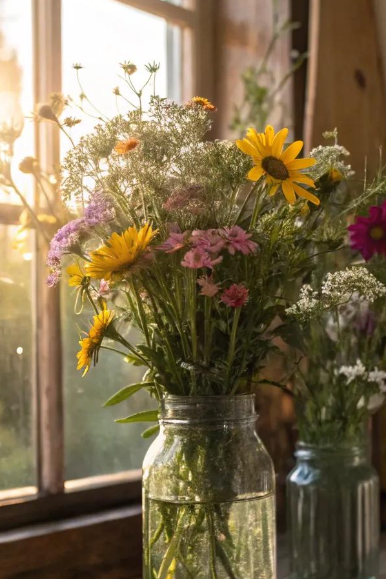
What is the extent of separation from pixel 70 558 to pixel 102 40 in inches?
31.2

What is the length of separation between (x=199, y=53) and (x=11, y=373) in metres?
0.72

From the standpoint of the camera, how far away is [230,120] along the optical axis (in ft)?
5.61

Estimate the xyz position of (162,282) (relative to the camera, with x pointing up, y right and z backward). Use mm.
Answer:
(7, -29, -932)

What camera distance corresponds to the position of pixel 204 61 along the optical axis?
173 centimetres

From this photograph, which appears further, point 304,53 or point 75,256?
point 304,53

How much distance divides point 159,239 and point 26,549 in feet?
1.62

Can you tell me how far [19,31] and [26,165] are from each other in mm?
308

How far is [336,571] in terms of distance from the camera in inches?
46.8

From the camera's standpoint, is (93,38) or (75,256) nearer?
(75,256)

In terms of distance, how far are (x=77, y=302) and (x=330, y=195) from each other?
11.9 inches

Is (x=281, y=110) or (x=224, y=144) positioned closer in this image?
(x=224, y=144)

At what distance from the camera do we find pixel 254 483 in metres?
0.94

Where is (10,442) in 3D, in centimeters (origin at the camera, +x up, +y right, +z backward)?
(-21, -26, -132)

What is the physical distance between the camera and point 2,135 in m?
1.15

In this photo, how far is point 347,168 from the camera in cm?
101

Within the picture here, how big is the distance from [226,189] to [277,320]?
73cm

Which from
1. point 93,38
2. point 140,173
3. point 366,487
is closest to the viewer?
point 140,173

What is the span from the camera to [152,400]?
1.54 metres

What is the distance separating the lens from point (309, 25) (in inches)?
68.5

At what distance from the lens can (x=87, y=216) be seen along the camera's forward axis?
3.02 feet

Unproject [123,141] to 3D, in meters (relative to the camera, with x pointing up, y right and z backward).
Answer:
(0.14, -0.07, -0.92)

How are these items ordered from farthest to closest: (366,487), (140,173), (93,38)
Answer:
(93,38) → (366,487) → (140,173)
